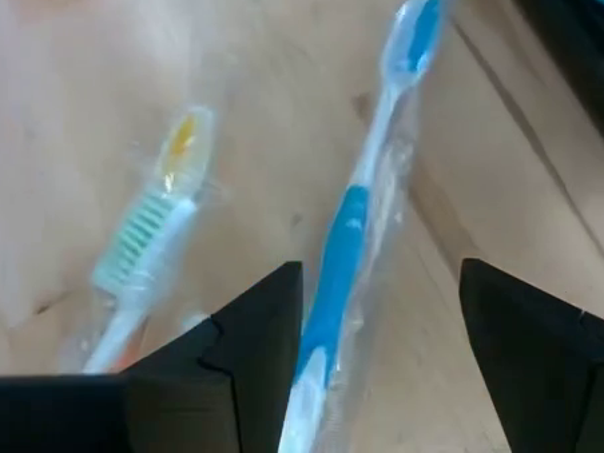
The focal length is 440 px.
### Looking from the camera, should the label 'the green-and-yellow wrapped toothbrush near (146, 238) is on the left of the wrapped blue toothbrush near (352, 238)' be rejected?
No.

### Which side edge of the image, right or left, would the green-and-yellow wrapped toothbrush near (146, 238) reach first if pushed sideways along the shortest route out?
Left.

